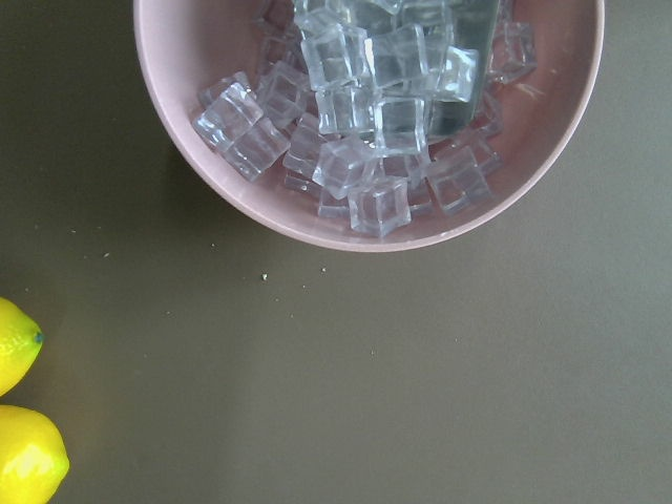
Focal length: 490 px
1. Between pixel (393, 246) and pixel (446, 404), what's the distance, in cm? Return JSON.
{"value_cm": 15.3}
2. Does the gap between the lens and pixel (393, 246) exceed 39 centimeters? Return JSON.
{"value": false}
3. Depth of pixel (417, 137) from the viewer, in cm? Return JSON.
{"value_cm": 22.0}
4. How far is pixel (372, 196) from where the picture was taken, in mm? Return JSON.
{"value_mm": 227}
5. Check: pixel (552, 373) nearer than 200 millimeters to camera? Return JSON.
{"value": false}
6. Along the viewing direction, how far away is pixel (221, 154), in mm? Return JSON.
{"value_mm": 240}
